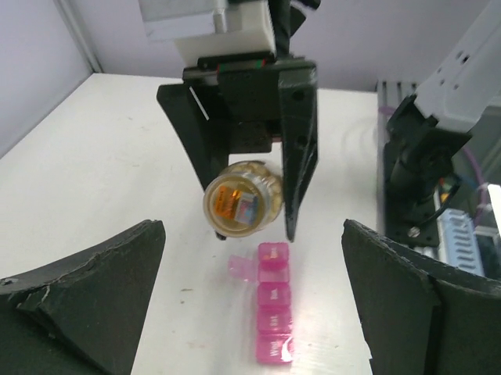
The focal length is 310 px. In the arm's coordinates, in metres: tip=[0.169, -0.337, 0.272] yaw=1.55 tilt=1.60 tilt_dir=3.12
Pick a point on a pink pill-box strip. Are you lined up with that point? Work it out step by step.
Pink pill-box strip: pixel (274, 344)
Where the gripper would land if lowered vertically: (272, 351)
Error right in the picture ≈ 0.003 m
Error up in the picture ≈ 0.008 m
Picture right, in the arm's axes = (cos(yaw), sin(yaw)) = (cos(1.55), sin(1.55)) = (0.021, 1.000)
Picture up, in the arm's axes = (-sin(yaw), cos(yaw)) = (-1.000, 0.021)
Move = error right * picture right + error up * picture up = 0.003 * (0.021, 1.000) + 0.008 * (-1.000, 0.021) = (-0.008, 0.003) m
Goal = tip + move = (0.169, -0.337) + (-0.008, 0.003) = (0.161, -0.334) m
Distance to move = sqrt((-0.008)^2 + 0.003^2) = 0.009 m
Lined up (within 0.02 m)? 0.009 < 0.02, so yes
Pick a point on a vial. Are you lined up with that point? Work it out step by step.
Vial: pixel (243, 201)
Where the gripper would land if lowered vertically: (272, 351)
Error right in the picture ≈ -0.007 m
Error up in the picture ≈ 0.031 m
Picture right, in the arm's axes = (cos(yaw), sin(yaw)) = (cos(1.55), sin(1.55)) = (0.021, 1.000)
Picture up, in the arm's axes = (-sin(yaw), cos(yaw)) = (-1.000, 0.021)
Move = error right * picture right + error up * picture up = -0.007 * (0.021, 1.000) + 0.031 * (-1.000, 0.021) = (-0.031, -0.006) m
Goal = tip + move = (0.169, -0.337) + (-0.031, -0.006) = (0.138, -0.343) m
Distance to move = sqrt((-0.031)^2 + (-0.006)^2) = 0.032 m
Lined up (within 0.02 m)? 0.032 >= 0.02, so no
